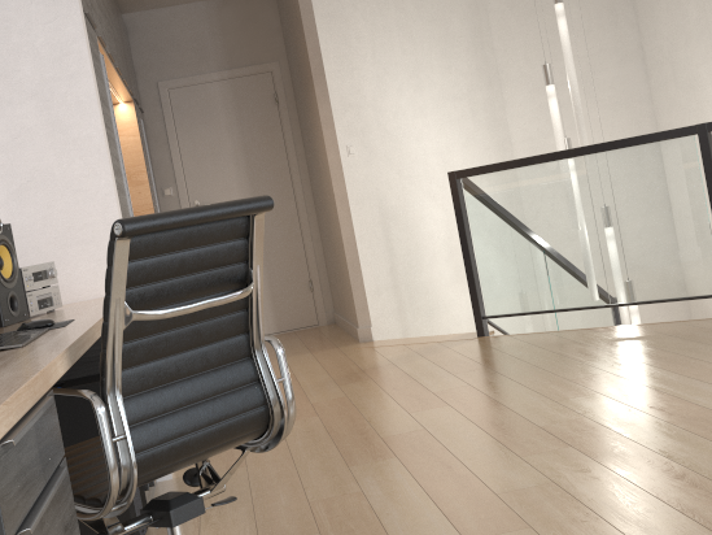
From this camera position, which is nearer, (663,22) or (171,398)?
(171,398)

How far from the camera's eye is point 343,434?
4.78 m

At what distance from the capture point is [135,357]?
2418mm

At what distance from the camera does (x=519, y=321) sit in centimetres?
726

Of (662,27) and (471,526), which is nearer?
(471,526)

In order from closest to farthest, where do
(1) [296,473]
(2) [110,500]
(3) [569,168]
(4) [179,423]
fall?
(2) [110,500] < (4) [179,423] < (1) [296,473] < (3) [569,168]

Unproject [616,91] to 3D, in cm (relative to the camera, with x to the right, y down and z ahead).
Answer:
(214, -144, 944)

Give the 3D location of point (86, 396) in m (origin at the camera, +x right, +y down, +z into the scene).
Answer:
(-0.54, 0.26, 2.31)

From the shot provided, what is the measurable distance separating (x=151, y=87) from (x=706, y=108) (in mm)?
4225

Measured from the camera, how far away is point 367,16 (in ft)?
26.2

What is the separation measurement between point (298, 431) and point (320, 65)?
128 inches

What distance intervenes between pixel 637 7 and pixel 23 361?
8045 mm

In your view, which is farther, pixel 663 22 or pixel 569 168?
pixel 663 22

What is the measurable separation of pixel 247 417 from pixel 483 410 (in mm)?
2229

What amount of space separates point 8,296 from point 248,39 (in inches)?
224

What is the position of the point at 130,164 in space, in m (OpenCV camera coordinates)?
(-1.53, -0.70, 7.75)

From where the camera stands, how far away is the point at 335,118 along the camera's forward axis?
7564mm

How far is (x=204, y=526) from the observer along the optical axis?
3.72 metres

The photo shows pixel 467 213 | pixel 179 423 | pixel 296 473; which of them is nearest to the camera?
pixel 179 423

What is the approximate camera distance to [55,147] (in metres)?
4.43

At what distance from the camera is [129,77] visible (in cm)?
769

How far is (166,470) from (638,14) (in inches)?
308

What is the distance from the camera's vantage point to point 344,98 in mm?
7666
